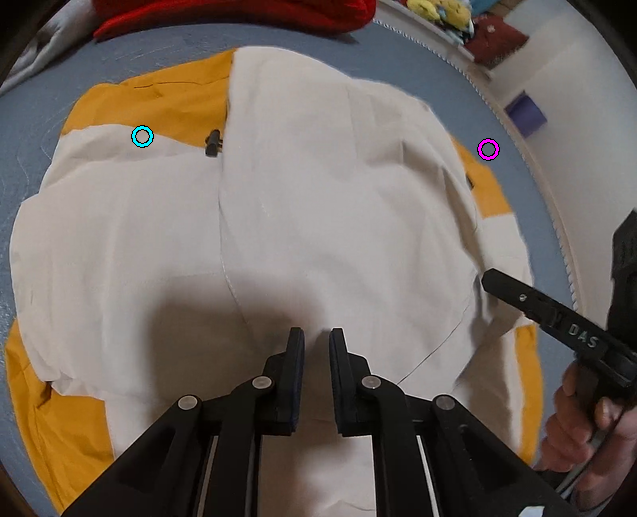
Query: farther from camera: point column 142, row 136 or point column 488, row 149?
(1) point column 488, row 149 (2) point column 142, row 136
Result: 1
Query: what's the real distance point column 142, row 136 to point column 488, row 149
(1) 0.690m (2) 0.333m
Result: 1
